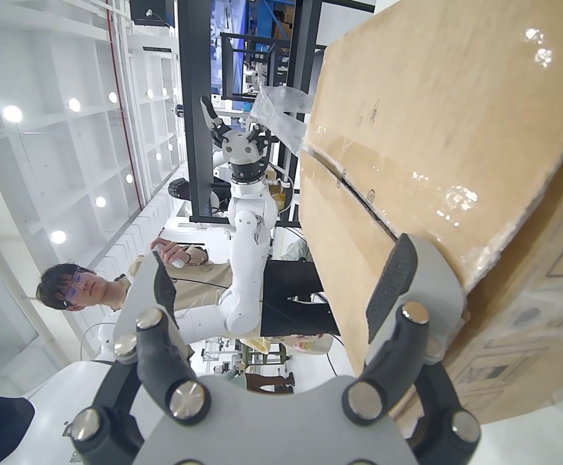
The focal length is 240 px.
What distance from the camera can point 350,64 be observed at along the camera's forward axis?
7.49 inches

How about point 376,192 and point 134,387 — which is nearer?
point 134,387

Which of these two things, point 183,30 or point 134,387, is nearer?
point 134,387

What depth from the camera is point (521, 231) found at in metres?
0.070

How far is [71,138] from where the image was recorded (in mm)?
3590

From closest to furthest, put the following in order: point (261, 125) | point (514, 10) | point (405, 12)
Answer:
point (514, 10) → point (405, 12) → point (261, 125)

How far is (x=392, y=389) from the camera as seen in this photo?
60 millimetres

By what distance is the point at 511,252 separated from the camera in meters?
0.073

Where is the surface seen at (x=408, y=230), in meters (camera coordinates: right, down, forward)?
(0.060, 0.000, 0.110)

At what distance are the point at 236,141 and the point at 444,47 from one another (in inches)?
15.41

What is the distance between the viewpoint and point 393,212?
4.80 inches

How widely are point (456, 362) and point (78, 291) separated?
1090 mm

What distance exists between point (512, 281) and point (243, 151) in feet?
1.420

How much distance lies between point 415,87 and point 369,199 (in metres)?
0.065

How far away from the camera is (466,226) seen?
0.260ft

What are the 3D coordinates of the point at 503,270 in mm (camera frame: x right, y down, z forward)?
(76, 14, 76)

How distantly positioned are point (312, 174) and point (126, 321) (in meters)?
0.237

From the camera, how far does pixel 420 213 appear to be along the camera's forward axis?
102 mm

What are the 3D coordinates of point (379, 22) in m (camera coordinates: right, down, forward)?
(0.066, -0.141, 0.147)

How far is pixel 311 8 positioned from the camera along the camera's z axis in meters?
0.574

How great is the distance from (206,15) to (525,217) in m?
0.990

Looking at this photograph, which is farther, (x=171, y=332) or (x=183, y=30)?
(x=183, y=30)

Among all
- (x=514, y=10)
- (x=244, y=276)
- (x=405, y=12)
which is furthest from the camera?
(x=244, y=276)
